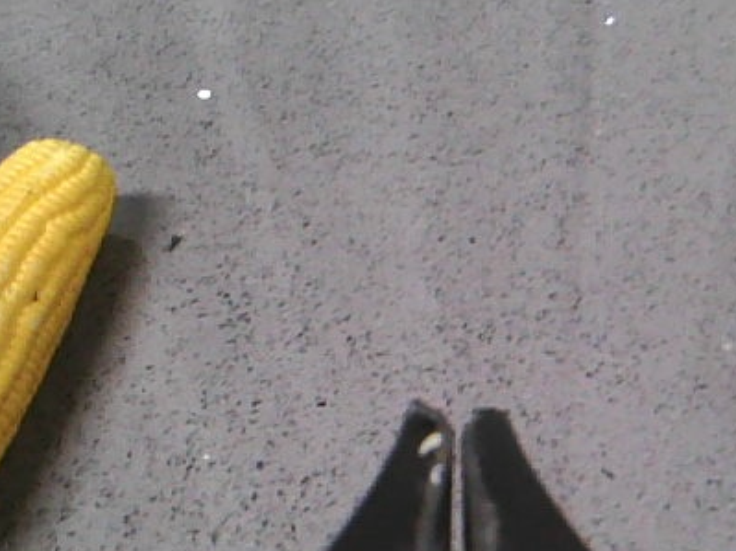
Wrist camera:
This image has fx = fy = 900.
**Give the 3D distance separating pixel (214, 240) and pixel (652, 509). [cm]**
18.3

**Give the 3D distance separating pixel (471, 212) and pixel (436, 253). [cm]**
2.5

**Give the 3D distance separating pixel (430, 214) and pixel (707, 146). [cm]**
11.7

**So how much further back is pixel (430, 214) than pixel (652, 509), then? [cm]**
9.3

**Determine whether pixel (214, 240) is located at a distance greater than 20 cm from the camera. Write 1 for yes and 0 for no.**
1

